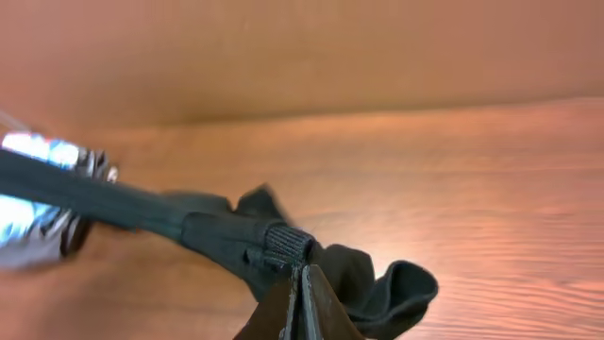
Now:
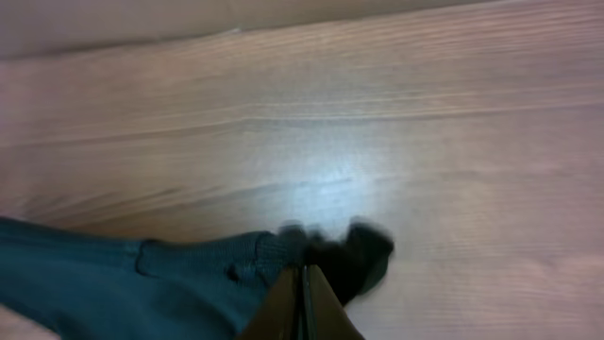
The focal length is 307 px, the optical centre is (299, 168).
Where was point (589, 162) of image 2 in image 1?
[586, 209]
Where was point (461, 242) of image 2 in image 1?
[486, 261]
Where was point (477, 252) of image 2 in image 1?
[500, 270]
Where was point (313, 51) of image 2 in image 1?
[369, 129]
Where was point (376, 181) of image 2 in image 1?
[414, 213]
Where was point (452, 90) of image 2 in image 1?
[471, 156]
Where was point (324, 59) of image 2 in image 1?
[377, 134]
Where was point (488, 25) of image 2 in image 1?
[494, 117]
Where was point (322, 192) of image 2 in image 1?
[374, 219]
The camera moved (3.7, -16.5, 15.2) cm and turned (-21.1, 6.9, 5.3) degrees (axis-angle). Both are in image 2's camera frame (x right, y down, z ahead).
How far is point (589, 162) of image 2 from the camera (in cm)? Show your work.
Same point in image 1: (586, 209)
Lens distortion: small
Corrected for the turn = (586, 209) rotated by (21.1, -6.9, -5.3) degrees = (529, 72)
Disparity in y = 72 - 162 = -90 px
Pixels from centre = 72 - 168 = -96 px
Depth = (focal length * move down - pixels from centre * move ahead) / disparity = (307 * (-16.5) - (-96) * 15.2) / (-90) = (-5065.5 - (-1459.2)) / (-90) = -3606.3 / (-90) = 40.1 cm
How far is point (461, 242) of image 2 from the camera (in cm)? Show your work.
Same point in image 1: (486, 261)
Lens distortion: small
Corrected for the turn = (486, 261) rotated by (21.1, -6.9, -5.3) degrees = (436, 129)
Disparity in y = 129 - 242 = -113 px
Pixels from centre = 129 - 168 = -39 px
Depth = (focal length * move down - pixels from centre * move ahead) / disparity = (307 * (-16.5) - (-39) * 15.2) / (-113) = (-5065.5 - (-592.8)) / (-113) = -4472.7 / (-113) = 39.6 cm
